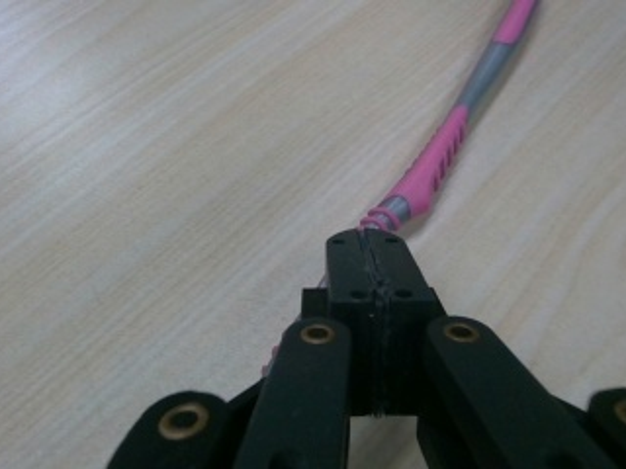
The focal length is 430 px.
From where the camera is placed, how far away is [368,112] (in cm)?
13.8

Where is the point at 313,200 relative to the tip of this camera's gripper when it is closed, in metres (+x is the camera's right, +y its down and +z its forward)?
(-0.014, -0.018, 0.013)

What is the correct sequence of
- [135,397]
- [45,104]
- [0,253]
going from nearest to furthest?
[135,397], [0,253], [45,104]

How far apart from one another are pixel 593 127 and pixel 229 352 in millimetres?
127

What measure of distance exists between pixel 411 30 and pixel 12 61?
15.0 centimetres

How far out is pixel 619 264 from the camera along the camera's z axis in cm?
10.9

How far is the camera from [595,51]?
141 mm

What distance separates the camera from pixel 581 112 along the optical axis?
13.1cm

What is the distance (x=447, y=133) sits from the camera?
128 millimetres

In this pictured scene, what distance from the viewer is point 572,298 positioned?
10.6 cm

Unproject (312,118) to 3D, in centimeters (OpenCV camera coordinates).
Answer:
(0.0, -3.8, 13.9)

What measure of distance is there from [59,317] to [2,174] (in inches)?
2.27

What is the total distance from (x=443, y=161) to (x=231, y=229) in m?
0.07

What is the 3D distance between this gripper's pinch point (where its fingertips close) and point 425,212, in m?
0.02

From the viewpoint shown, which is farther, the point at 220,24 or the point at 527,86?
the point at 220,24

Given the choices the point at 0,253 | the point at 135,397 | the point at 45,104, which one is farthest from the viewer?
the point at 45,104

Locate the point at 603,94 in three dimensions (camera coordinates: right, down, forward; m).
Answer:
(0.094, -0.045, 0.133)

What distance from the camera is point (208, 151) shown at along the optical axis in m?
0.14

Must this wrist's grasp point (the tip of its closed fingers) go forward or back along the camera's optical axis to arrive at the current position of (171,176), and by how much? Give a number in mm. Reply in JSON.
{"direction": "forward", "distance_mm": 21}

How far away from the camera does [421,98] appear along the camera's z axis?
13.8 cm

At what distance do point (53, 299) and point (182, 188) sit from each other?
4.7 centimetres

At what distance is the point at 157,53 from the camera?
0.16m

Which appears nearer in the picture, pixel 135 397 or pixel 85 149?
pixel 135 397

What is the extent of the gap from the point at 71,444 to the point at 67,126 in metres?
0.10

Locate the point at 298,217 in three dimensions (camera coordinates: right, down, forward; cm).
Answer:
(-0.4, -0.5, 12.4)

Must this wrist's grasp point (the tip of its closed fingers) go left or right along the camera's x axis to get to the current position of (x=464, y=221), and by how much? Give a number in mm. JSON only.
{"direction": "right", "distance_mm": 29}
